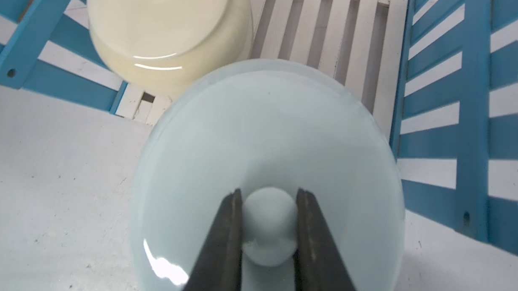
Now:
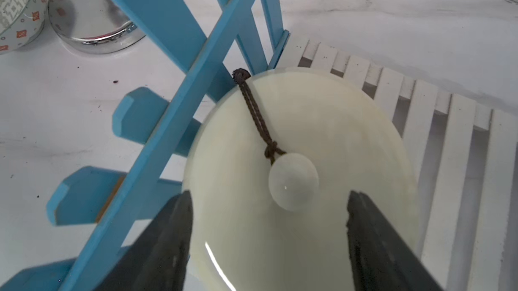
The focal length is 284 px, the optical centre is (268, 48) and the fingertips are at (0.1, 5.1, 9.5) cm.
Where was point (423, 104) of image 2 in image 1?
out of view
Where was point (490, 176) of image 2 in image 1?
[331, 22]
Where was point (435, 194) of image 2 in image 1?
[295, 39]
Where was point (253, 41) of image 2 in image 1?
out of view
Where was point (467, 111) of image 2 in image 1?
out of view
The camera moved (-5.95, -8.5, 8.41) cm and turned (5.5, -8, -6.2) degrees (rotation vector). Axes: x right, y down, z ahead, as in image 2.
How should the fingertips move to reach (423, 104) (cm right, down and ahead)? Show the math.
In image 1: out of view, so can't triangulate
Depth ≈ 25.4 cm
Right of the camera ≈ 13.9 cm
Down from the camera ≈ 4.7 cm
From the fingertips = (right, down, depth) − fingertips = (13.9, 4.7, 25.4) − (0.1, 5.1, 9.5) = (13.8, -0.4, 15.9) cm
Is that point where the fingertips would close? no
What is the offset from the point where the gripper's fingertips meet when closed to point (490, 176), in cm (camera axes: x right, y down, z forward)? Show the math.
In image 1: (331, 22)
Lens distortion: small, but non-square pixels can throw off triangulation
Depth ≈ 22.6 cm
Right of the camera ≈ 17.7 cm
Down from the camera ≈ 9.6 cm
From the fingertips = (right, down, depth) − fingertips = (17.7, 9.6, 22.6) − (0.1, 5.1, 9.5) = (17.6, 4.5, 13.1) cm
Is that point where the fingertips would close? no
